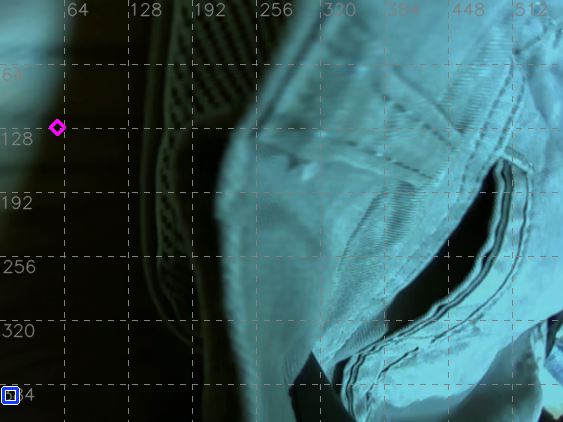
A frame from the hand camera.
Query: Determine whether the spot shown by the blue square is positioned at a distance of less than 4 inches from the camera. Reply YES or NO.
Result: YES
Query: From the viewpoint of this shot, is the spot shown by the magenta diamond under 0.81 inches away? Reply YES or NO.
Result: NO
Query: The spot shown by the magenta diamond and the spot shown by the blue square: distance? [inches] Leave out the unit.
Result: 1.9
